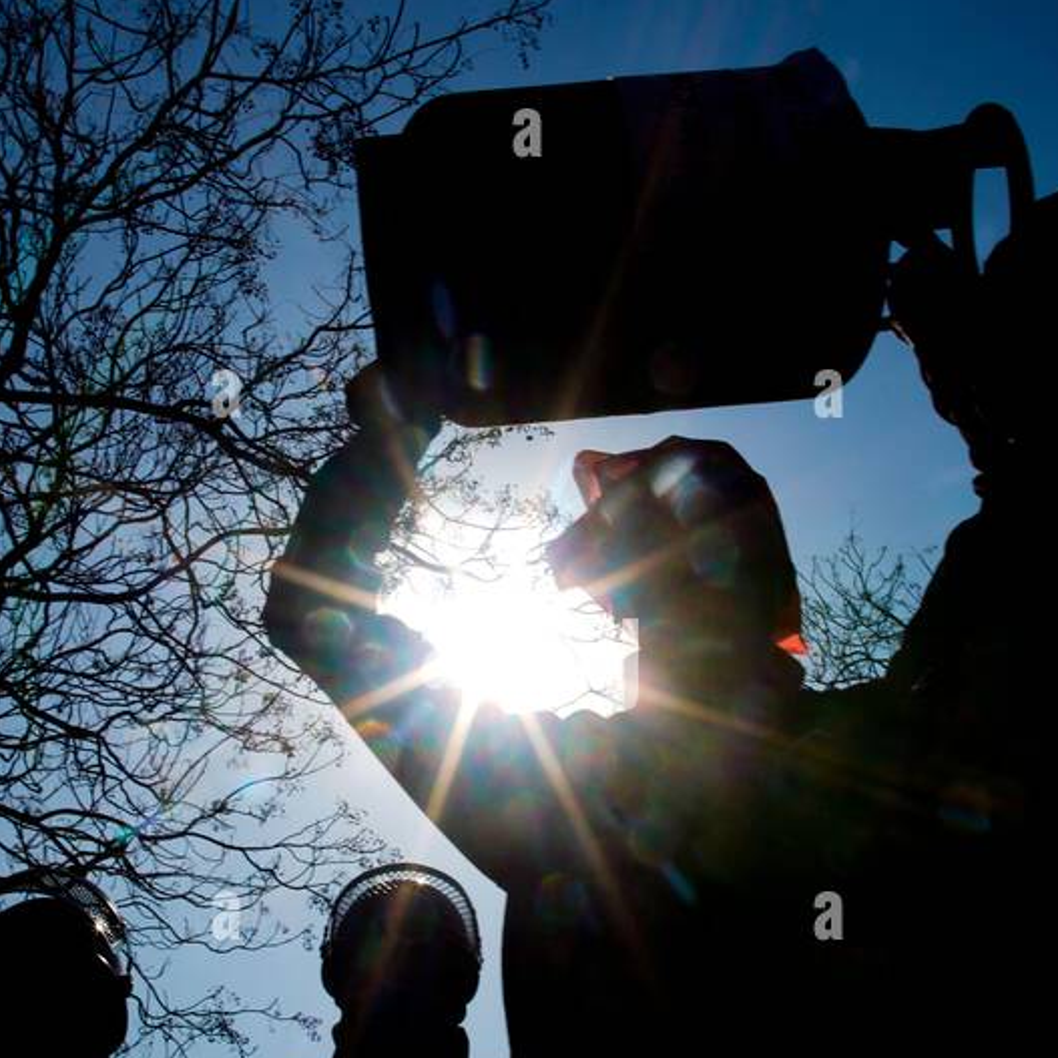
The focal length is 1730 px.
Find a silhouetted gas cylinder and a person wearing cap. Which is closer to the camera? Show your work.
Silhouetted gas cylinder: at (651, 235), depth ≈ 151.8 cm
Person wearing cap: at (635, 914), depth ≈ 136.5 cm
Comparison: 136.5 < 151.8
Answer: person wearing cap
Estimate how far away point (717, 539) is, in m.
1.867
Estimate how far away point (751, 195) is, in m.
1.504
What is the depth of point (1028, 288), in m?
1.356
